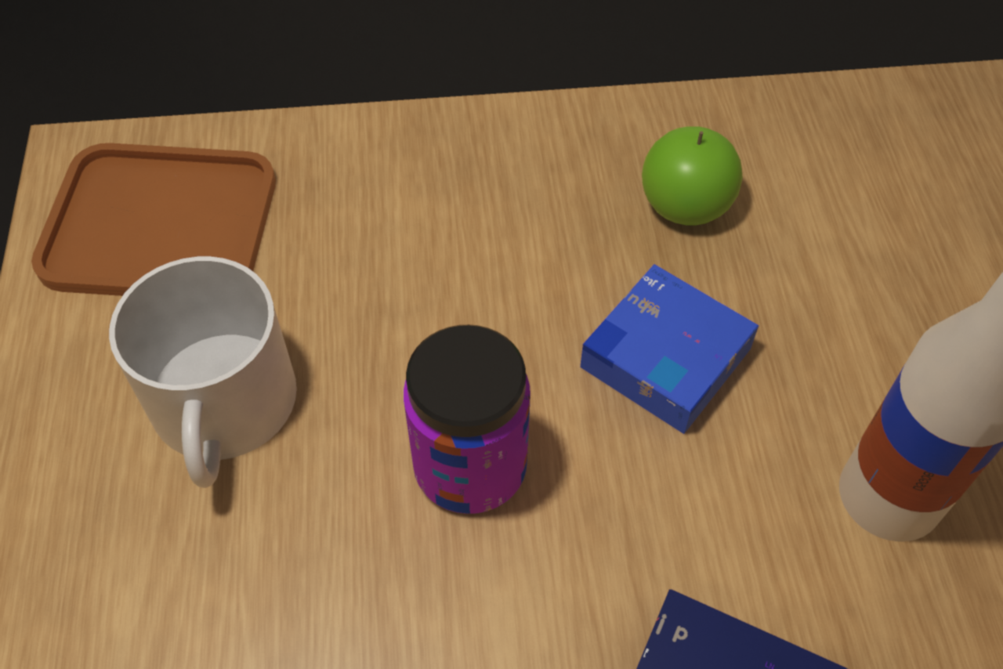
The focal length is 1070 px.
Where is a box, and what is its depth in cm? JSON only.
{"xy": [668, 347], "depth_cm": 64.9}
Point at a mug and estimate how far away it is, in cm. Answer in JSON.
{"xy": [200, 344], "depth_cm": 67.9}
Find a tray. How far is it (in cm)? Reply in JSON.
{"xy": [150, 214], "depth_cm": 74.0}
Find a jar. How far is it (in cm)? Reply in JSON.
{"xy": [468, 417], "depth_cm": 53.3}
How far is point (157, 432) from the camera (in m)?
0.635
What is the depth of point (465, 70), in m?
2.079
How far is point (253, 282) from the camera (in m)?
0.617
